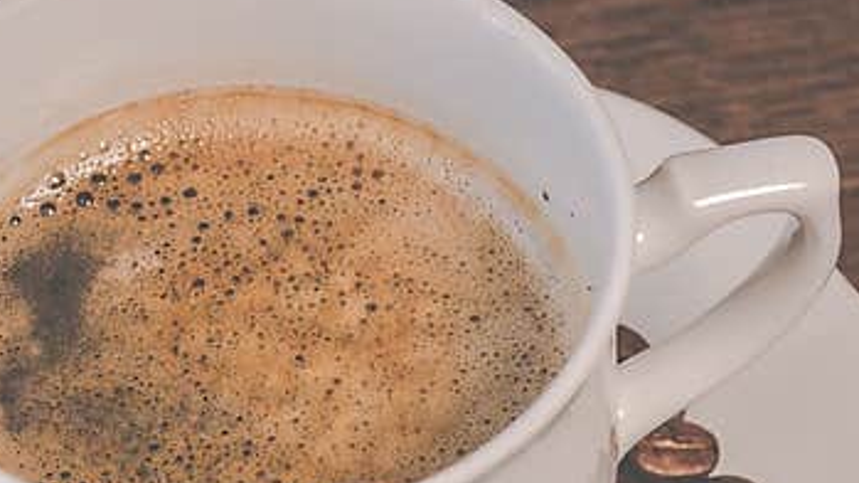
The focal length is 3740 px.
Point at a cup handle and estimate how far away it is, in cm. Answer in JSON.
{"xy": [751, 301], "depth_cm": 37.8}
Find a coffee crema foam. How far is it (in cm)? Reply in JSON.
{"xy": [244, 306], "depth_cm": 38.8}
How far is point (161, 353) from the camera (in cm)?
38.4
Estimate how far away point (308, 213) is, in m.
0.397
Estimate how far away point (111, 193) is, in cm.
39.7
